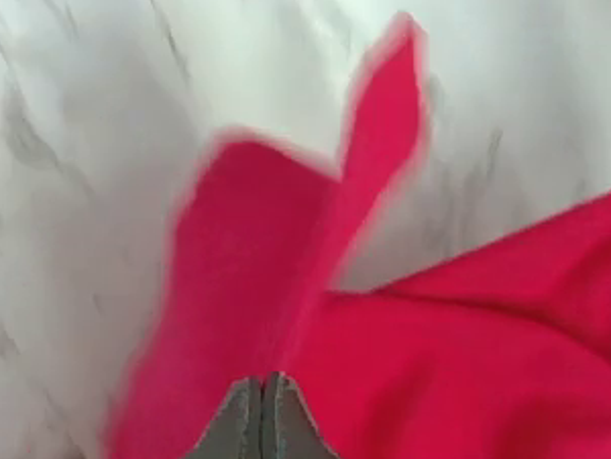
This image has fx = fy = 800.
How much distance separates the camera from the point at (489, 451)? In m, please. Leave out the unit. 0.315
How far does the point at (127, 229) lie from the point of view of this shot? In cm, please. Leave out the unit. 32.4
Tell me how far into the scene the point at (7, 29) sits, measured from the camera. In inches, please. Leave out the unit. 12.3
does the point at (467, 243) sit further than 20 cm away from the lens Yes.
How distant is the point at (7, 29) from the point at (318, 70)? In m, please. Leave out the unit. 0.132
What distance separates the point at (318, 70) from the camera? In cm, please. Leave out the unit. 36.2
